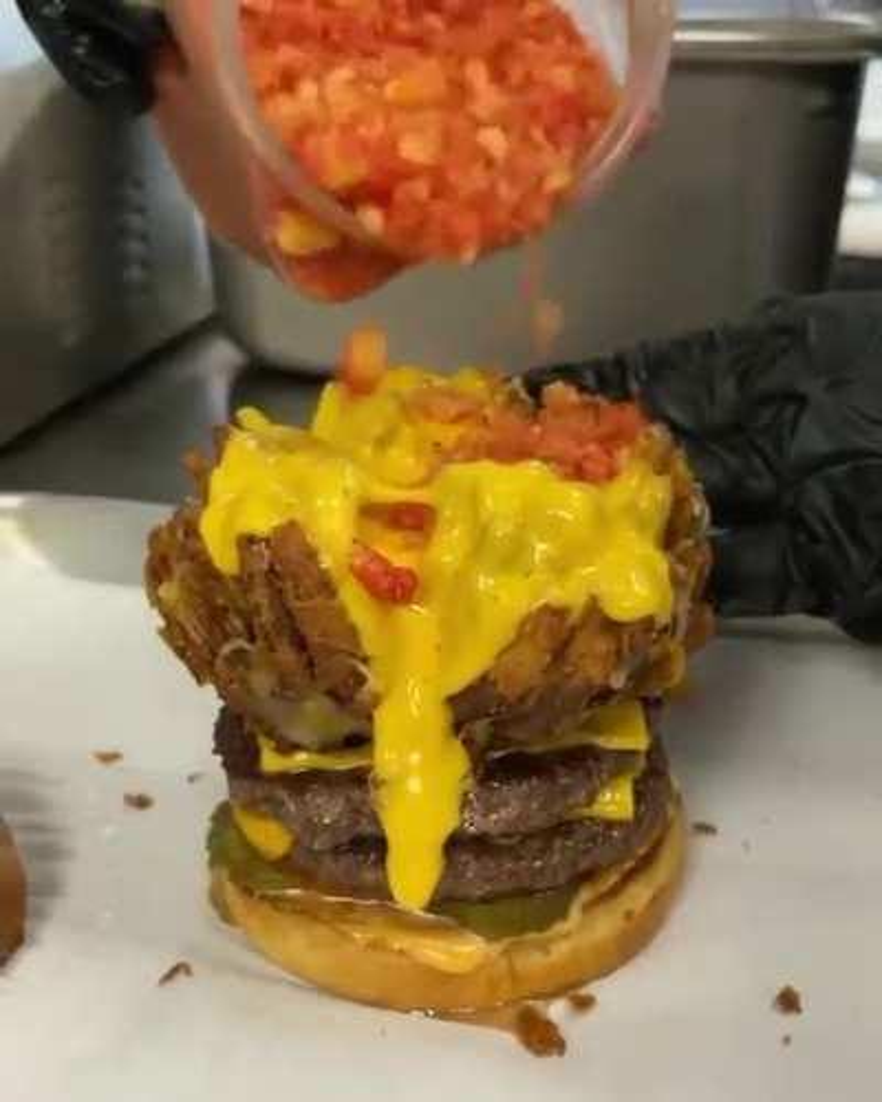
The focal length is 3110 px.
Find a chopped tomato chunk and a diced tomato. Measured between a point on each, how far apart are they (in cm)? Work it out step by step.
Chopped tomato chunk: pixel (382, 576), depth ≈ 67.7 cm
Diced tomato: pixel (402, 514), depth ≈ 68.9 cm
Offset across the image ≈ 1.4 cm
Depth offset = 68.9 - 67.7 = 1.2 cm
Straight-line distance = √(offset across the image² + depth offset²) = √(1.4² + 1.2²) = 1.8 cm
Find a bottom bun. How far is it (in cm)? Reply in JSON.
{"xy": [455, 951], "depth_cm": 70.6}
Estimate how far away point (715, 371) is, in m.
0.844
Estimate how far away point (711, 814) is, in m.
0.776
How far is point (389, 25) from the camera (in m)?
0.676
